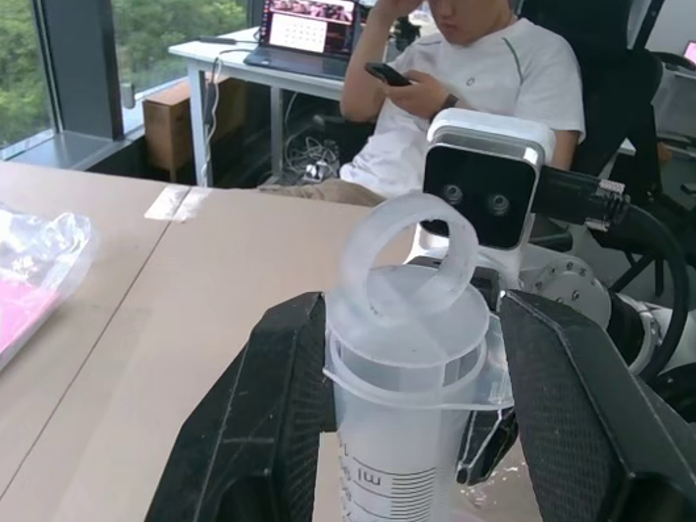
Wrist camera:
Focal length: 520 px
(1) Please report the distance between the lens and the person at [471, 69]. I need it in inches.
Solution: 40.2 inches.
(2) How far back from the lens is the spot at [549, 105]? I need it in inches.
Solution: 38.0 inches.
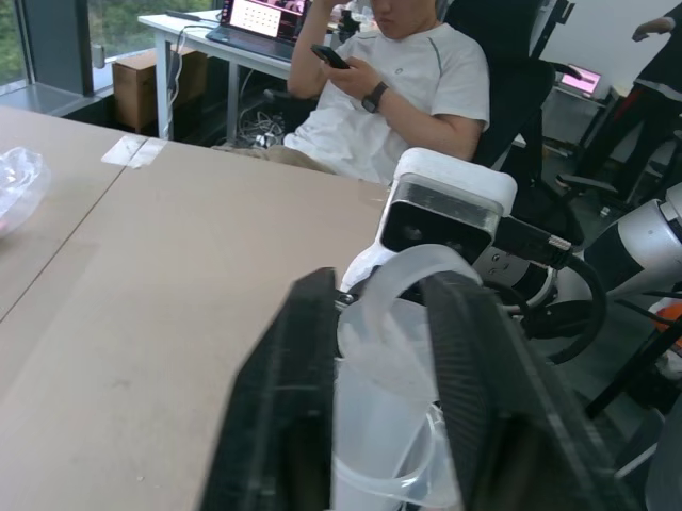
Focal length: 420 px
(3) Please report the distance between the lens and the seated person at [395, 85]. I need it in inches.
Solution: 38.3 inches.
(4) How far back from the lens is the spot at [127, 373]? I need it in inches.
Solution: 11.9 inches.
